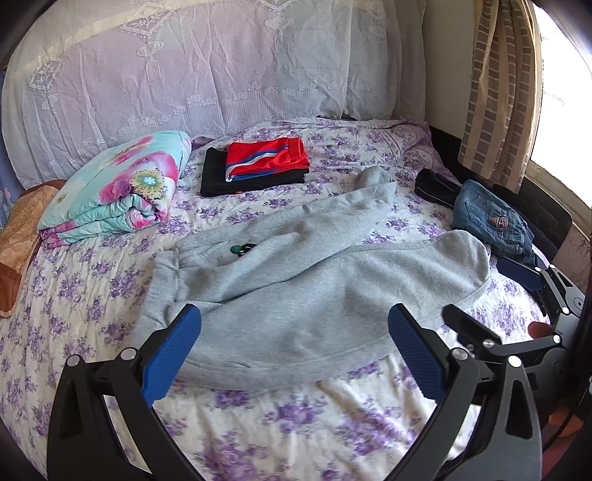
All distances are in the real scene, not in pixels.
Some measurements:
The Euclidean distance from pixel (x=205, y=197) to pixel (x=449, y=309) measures 562 millimeters.
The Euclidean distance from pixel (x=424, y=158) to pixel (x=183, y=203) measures 847 millimeters.
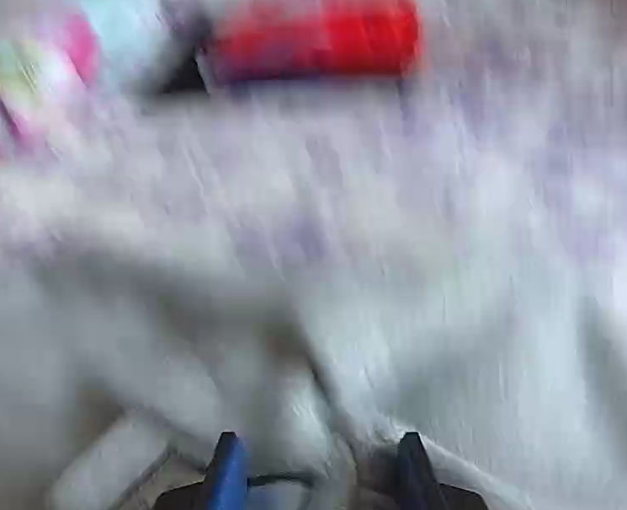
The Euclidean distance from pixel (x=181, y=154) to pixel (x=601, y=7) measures 630 millimeters.
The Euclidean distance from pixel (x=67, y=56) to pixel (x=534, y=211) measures 462 millimeters.
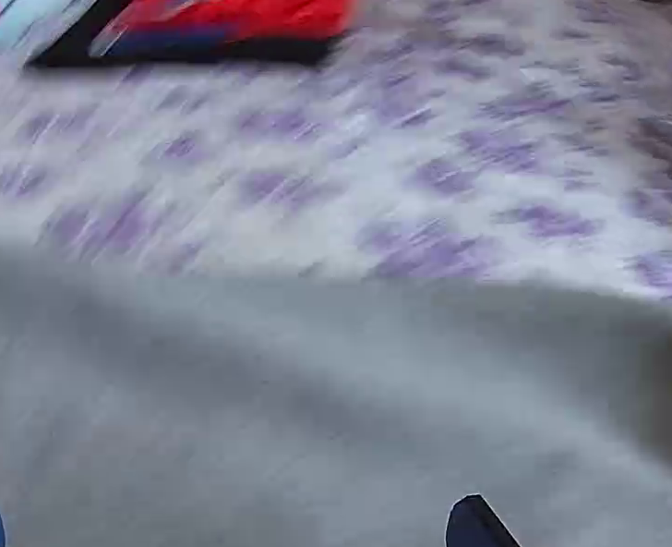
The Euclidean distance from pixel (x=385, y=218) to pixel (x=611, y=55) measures 461 millimeters.
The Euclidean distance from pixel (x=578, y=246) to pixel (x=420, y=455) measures 191 millimeters.
